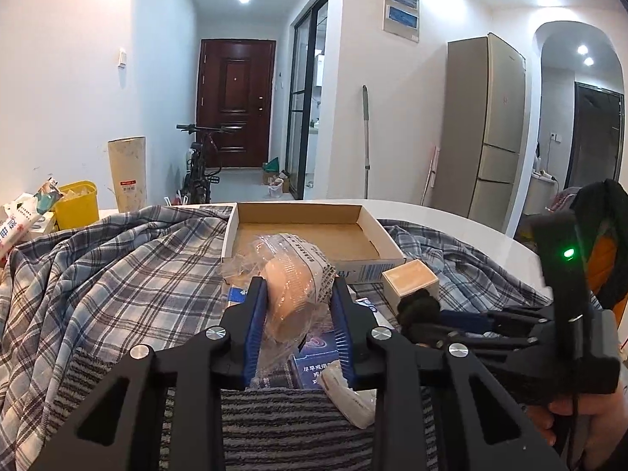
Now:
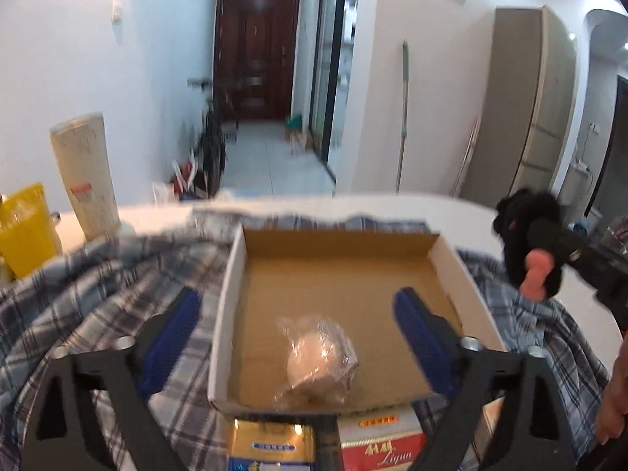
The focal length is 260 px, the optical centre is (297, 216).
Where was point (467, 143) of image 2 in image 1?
[428, 170]
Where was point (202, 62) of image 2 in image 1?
[187, 109]
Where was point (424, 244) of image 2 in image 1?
[353, 213]
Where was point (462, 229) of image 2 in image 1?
[394, 215]
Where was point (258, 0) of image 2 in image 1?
[238, 48]
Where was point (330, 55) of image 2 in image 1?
[303, 100]
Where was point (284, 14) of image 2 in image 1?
[261, 62]
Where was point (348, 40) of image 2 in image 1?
[318, 85]
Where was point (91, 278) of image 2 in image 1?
[142, 226]
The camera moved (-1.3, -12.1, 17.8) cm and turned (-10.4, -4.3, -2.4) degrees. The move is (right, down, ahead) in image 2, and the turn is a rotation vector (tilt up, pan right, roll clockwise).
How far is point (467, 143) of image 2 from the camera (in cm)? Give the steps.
In image 1: (428, 170)
Lens distortion: too large to triangulate
Depth ~ 153.3 cm
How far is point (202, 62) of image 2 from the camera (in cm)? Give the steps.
In image 1: (187, 109)
Lens distortion: too large to triangulate
Depth ~ 258.7 cm
